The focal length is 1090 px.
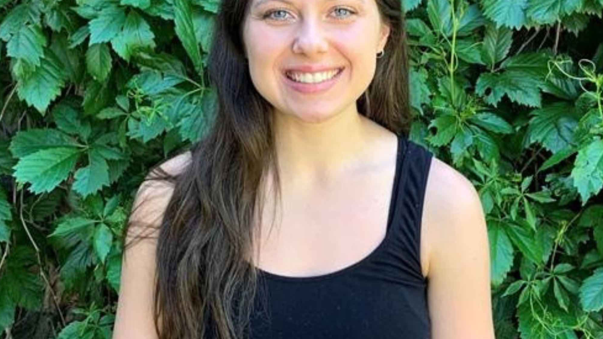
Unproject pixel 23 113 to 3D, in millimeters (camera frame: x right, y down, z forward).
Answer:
(-532, -108, 2098)

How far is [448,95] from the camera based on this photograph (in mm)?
1944

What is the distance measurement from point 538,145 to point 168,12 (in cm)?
72

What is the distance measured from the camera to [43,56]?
6.31 feet

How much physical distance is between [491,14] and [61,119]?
81 cm

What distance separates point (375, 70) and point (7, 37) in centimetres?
70

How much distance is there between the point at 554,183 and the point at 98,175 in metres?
0.82

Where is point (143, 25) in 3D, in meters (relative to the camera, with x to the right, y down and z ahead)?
(-0.27, -0.25, 1.88)

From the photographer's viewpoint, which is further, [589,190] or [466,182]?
[589,190]

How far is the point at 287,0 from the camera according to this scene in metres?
1.40

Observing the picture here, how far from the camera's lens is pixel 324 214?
1497 millimetres

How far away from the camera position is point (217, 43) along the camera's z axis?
1.55m

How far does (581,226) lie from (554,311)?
161 millimetres

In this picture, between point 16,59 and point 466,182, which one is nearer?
point 466,182

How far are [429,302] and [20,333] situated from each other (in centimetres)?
105

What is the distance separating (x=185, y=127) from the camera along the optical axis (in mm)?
1917

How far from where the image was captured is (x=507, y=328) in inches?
78.8

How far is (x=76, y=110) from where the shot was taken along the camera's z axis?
2.02 m

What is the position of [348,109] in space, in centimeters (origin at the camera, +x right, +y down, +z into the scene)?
(7, -8, 152)

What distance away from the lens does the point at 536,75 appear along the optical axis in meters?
1.93
